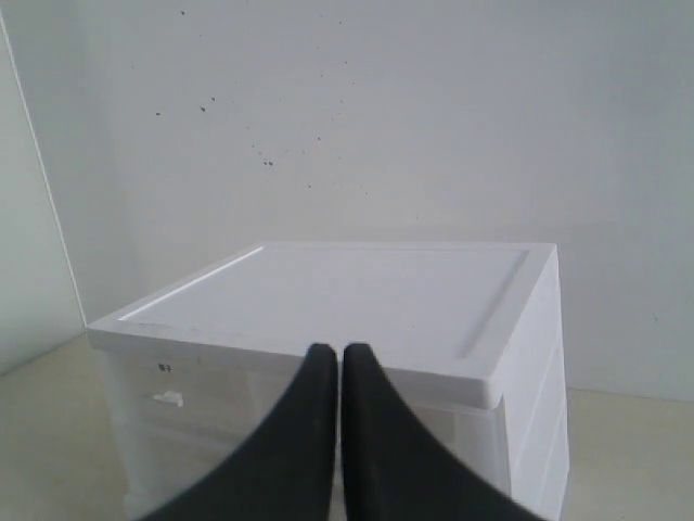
- viewer distance to the surface at x=211, y=281 (centimeters): 55.7
- nearer to lens (the surface at x=39, y=154 / the surface at x=564, y=46): surface at x=564, y=46
- the surface at x=77, y=337 camera depth (centimeters): 112.7
- the surface at x=521, y=131 distance to camera (centimeters): 63.3
- the surface at x=308, y=450 z distance from camera (centimeters): 7.5
